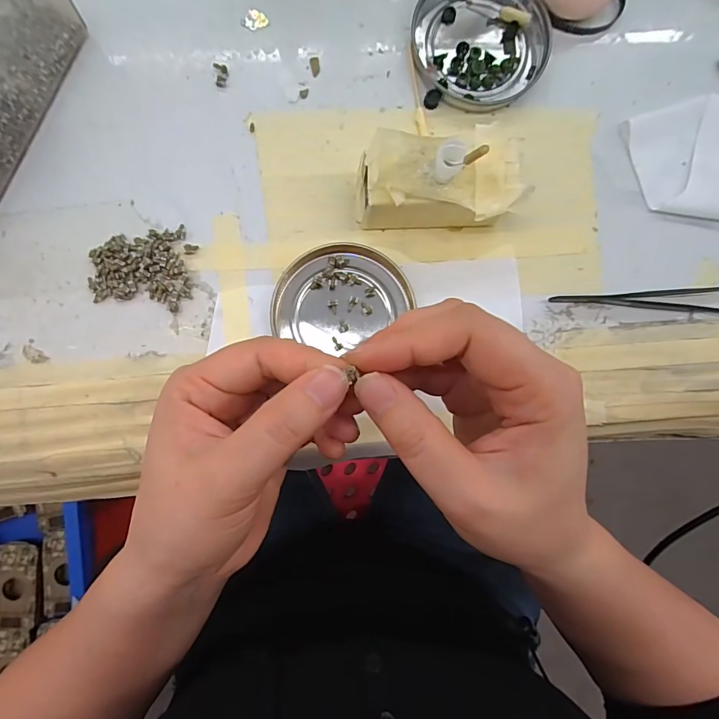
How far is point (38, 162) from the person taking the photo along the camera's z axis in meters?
0.24

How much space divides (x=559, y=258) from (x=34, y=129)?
309 millimetres

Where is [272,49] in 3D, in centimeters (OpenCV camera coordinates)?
(-5.2, -17.9, 26.3)

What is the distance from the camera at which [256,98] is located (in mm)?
257

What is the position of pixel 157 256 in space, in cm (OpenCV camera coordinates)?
(-11.4, -5.6, 23.9)

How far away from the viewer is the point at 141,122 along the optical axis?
25.1 centimetres

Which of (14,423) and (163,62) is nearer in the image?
(14,423)

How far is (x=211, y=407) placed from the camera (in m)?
0.17

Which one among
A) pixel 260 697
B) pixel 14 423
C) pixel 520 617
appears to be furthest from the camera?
pixel 520 617

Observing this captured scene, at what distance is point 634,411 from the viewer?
25.8 centimetres

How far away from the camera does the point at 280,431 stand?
0.467 feet

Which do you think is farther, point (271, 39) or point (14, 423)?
point (271, 39)

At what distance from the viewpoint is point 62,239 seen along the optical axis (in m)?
0.24

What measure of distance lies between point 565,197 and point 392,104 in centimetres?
11.6

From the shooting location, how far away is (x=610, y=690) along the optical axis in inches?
10.22

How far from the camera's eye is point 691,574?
1373mm

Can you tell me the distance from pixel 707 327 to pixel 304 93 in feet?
0.90

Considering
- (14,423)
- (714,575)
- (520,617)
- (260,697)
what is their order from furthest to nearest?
1. (714,575)
2. (520,617)
3. (14,423)
4. (260,697)

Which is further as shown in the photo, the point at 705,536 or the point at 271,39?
the point at 705,536

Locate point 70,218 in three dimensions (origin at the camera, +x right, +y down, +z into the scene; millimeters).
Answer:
(-164, -78, 240)

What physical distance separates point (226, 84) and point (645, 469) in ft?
4.81

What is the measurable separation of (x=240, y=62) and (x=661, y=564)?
181.0 centimetres

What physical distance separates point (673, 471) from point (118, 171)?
148.3 cm
